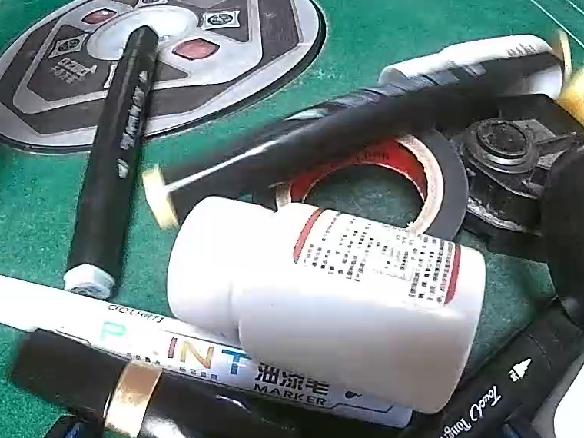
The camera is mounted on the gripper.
From the camera, how far is the black Touch marker at (486, 408)? 10.1 cm
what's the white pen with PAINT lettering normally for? drawing or marking with paint
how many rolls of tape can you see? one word One
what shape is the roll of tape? round ring
